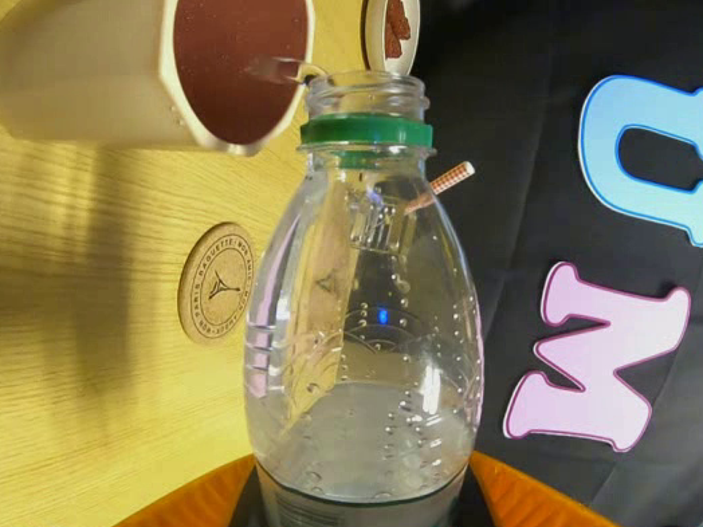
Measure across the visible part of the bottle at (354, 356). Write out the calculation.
Real span ≈ 5.5 cm
Opposite edges: (244, 356), (482, 356)
Span in the image = 482 - 244 = 238 px
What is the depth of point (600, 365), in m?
0.678
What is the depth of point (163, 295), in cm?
24.4
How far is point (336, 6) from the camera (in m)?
0.376
